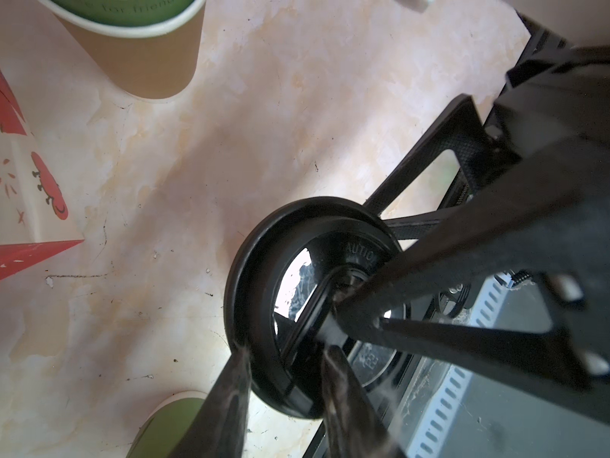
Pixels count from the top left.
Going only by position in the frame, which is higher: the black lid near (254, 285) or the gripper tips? the black lid near (254, 285)
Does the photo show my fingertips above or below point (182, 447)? above
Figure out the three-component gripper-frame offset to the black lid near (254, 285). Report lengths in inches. left by 0.4; up by 0.9; forward by 0.6
